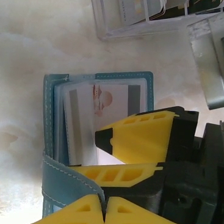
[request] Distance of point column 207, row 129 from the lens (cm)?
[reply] 14.4 cm.
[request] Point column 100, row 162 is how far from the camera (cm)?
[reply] 21.5 cm.
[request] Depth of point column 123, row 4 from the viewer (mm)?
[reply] 204 mm.
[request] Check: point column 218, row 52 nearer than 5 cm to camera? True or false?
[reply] False.
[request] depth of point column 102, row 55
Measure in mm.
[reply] 212 mm.
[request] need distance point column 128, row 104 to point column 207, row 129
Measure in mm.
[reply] 91 mm.
